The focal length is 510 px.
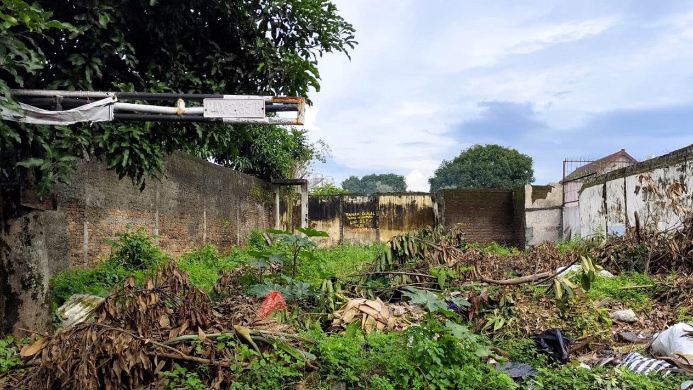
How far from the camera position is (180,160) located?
1047 centimetres

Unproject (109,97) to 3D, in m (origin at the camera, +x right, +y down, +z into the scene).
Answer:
(-1.82, -0.75, 4.04)

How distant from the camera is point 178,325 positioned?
3.54m

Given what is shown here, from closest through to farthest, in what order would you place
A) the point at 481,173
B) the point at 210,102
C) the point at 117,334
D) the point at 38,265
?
the point at 117,334
the point at 210,102
the point at 38,265
the point at 481,173

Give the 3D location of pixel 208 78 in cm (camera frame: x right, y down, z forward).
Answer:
(-147, -124, 555)

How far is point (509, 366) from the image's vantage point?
375 centimetres

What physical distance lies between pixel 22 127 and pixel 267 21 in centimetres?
279

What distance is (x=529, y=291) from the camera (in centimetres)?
533

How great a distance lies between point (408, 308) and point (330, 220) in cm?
1226

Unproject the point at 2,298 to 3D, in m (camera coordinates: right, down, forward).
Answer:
(-3.12, 0.95, 4.77)

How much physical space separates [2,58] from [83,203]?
14.8 feet

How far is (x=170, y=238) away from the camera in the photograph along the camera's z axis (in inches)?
394

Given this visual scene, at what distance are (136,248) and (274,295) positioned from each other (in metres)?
4.23

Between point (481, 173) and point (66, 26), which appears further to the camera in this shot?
point (481, 173)

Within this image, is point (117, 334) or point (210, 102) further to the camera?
point (210, 102)

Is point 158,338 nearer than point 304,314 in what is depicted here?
Yes

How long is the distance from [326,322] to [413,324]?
2.50 feet

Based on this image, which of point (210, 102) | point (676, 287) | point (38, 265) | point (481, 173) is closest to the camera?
point (210, 102)

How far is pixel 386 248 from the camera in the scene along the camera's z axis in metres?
6.58

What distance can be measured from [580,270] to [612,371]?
2.21 metres

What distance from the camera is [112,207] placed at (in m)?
8.24

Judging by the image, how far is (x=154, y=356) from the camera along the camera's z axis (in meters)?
3.31

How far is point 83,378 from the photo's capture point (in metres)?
3.12
